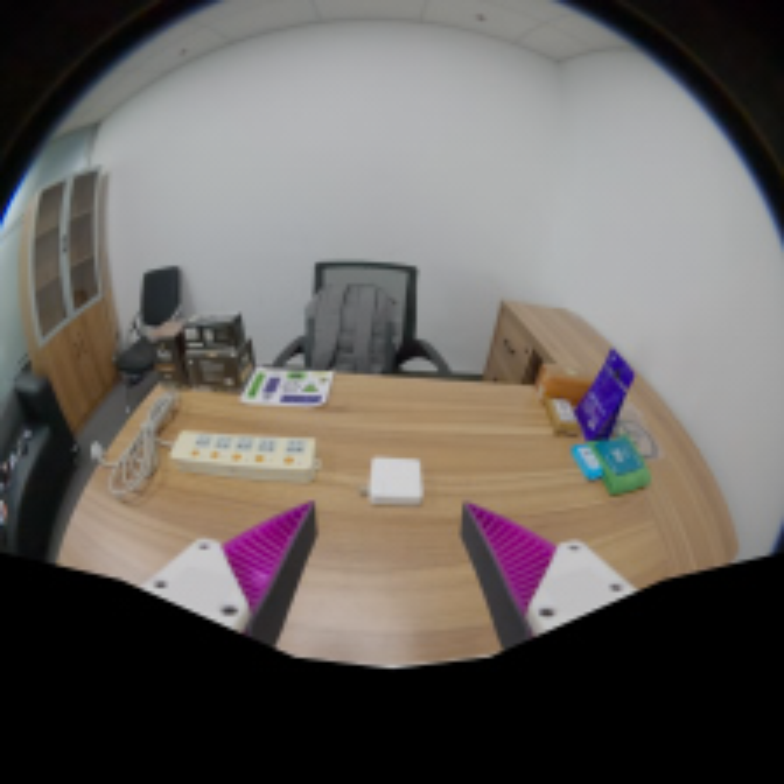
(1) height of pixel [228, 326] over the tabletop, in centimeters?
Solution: 15.6cm
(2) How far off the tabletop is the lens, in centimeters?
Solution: 39.4cm
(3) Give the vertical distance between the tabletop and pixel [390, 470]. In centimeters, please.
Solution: 2.4cm
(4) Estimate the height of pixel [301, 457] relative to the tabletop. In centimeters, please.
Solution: 3.3cm
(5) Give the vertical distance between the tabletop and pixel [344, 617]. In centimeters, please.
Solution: 0.0cm
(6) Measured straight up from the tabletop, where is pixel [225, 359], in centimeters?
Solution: 8.5cm
